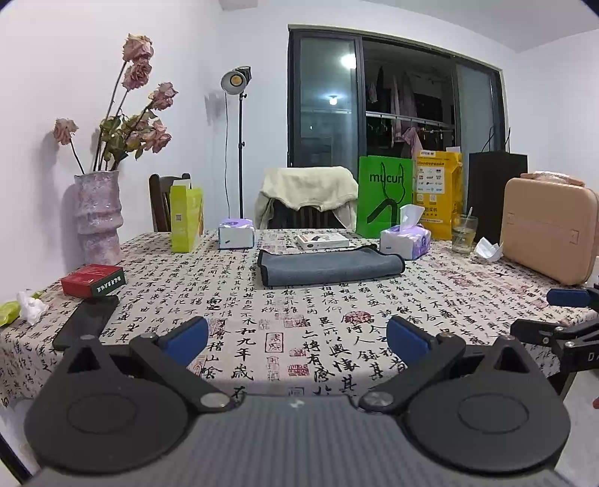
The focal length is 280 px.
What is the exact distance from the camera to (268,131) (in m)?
2.101

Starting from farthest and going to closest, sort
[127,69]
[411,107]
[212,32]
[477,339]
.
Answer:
[411,107] → [212,32] → [127,69] → [477,339]

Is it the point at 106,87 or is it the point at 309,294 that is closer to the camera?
the point at 309,294

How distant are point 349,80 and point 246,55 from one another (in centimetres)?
93.9

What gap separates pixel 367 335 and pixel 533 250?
1.818 feet

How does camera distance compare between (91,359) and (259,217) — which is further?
(259,217)

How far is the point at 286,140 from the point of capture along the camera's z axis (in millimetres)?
2142

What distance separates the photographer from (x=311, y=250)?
2.468ft

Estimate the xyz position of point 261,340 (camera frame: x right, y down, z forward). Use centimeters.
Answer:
(-4.7, 11.4, 34.0)

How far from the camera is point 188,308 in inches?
16.33

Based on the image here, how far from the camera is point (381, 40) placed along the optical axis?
201.5 centimetres

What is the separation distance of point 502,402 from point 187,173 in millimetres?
1576

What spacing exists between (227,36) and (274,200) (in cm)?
162.9

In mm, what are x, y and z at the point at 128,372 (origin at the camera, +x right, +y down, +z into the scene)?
(-60, 43, 79)

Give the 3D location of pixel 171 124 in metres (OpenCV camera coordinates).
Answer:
(-0.638, -0.630, 1.204)

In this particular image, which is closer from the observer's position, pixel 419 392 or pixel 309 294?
pixel 419 392

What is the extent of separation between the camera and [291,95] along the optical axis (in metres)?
2.128

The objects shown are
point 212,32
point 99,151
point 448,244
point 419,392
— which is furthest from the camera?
point 212,32

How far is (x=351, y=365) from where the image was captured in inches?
11.27

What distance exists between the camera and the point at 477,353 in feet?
0.258

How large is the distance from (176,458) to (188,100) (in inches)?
69.11

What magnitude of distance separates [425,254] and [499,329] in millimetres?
391

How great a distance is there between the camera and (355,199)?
5.598ft
